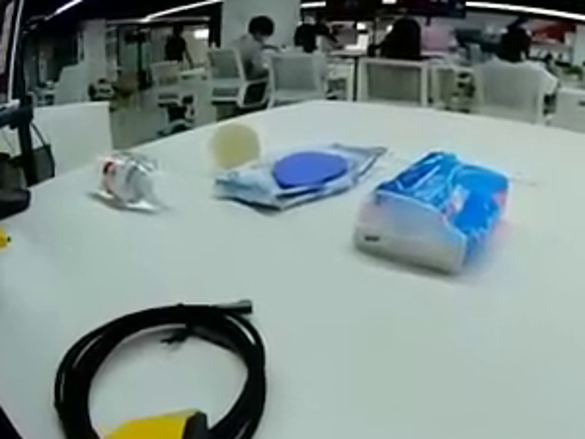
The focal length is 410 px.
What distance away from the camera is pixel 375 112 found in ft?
3.66

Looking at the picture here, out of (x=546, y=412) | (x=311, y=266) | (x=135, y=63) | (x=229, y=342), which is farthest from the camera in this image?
(x=135, y=63)

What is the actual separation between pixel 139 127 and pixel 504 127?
4.51m

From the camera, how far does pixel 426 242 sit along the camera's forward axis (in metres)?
0.31

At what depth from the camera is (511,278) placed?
0.29m

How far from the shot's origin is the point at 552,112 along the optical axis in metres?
2.59

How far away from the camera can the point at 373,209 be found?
33.6cm

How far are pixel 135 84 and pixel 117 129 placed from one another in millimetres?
1153

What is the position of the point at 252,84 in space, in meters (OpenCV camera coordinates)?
(-0.394, -1.176, 3.510)

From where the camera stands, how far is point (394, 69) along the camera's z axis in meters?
3.05

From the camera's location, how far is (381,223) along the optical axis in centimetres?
33.3

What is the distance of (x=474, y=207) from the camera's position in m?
0.34

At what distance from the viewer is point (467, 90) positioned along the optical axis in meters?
2.69

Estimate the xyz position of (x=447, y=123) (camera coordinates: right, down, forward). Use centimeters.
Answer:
(37.2, -23.9, 93.8)

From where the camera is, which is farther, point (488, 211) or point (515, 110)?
point (515, 110)

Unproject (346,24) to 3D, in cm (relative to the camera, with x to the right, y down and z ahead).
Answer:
(59.1, -259.5, 501.8)

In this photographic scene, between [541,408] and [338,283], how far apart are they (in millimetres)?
174

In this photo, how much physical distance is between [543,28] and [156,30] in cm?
542.4

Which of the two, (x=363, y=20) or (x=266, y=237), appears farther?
(x=363, y=20)

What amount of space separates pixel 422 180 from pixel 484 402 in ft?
0.68

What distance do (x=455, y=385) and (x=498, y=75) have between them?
2.87 metres

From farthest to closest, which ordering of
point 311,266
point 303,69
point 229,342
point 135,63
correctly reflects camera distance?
point 135,63, point 303,69, point 311,266, point 229,342
